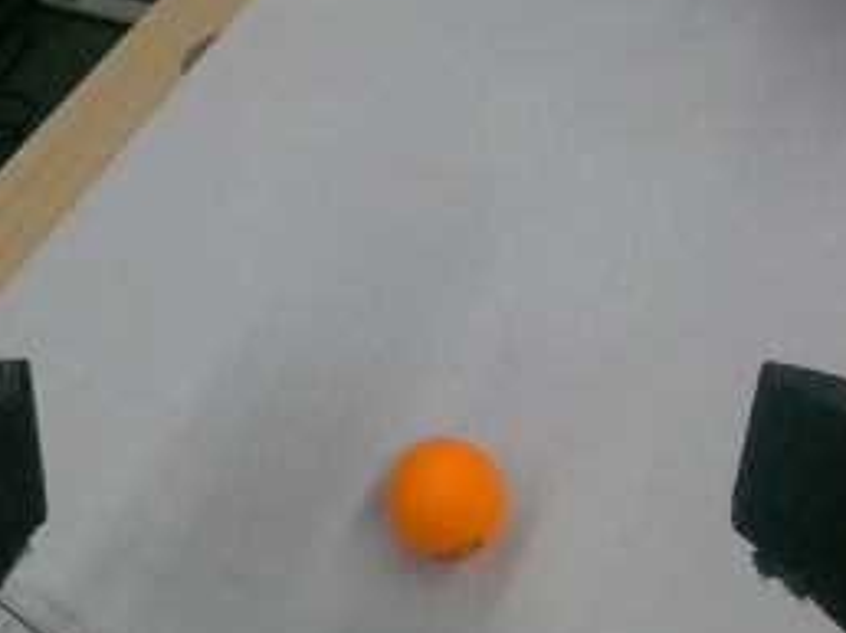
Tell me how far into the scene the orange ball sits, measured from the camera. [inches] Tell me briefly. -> The camera is separated from the orange ball by 9.1 in.
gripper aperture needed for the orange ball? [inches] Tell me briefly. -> A gripper closing on the orange ball needs an opening of about 1.5 in.
